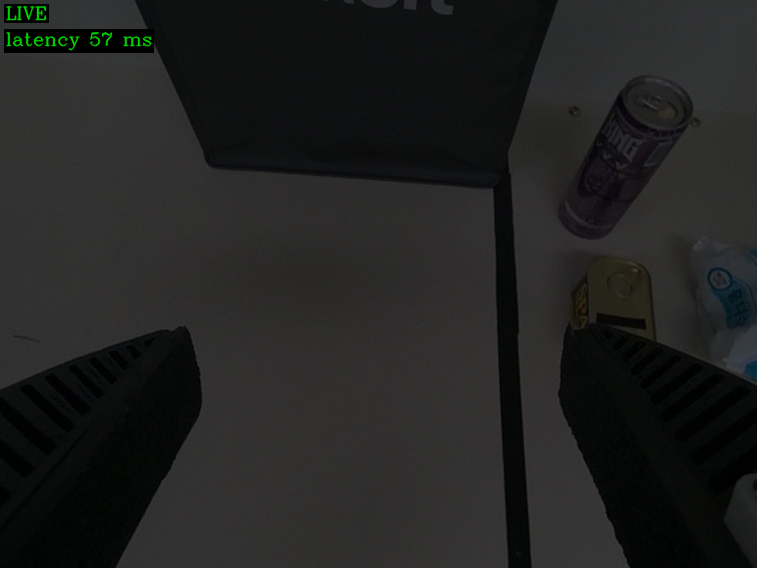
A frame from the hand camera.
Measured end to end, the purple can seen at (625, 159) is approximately 16 cm.
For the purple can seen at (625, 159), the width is 5 cm.
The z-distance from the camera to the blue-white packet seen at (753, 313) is 44 cm.
